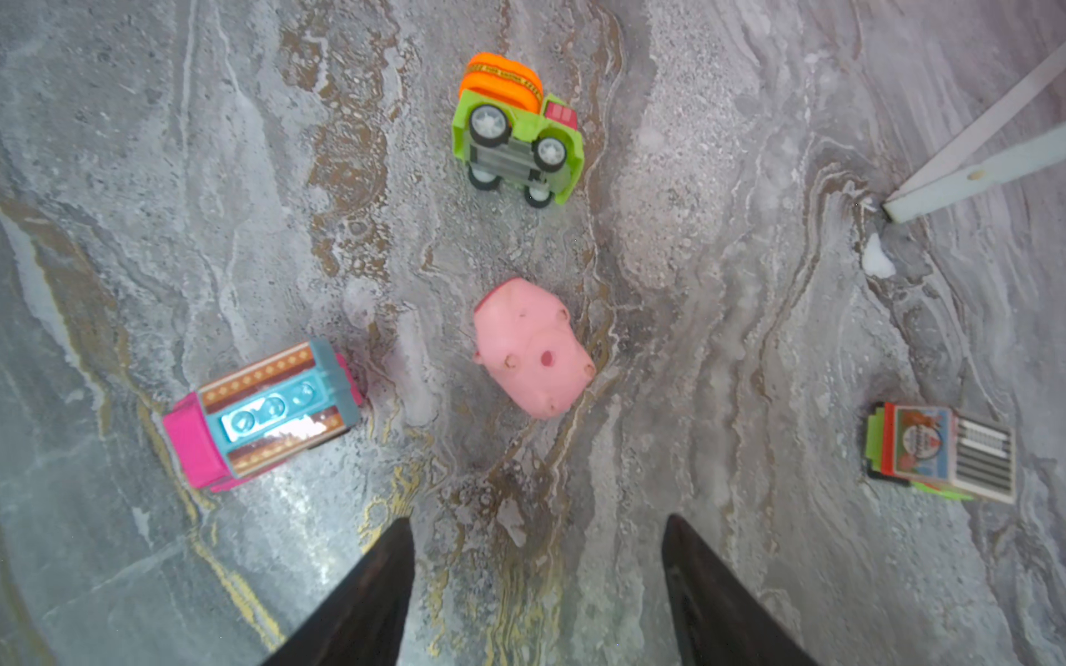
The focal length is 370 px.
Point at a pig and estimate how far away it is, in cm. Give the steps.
Pixel: (533, 346)
Endpoints: (485, 297), (580, 395)
Size in the image = √((580 - 485)² + (395 - 297)²) = 136 px
Actual size ≈ 4.3 cm
Depth = focal length · actual size / size in the image = 370 · 4.3 / 136 = 11.7 cm
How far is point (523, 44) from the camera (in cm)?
16.2
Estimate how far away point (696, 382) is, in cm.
15.6
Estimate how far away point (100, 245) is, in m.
0.122
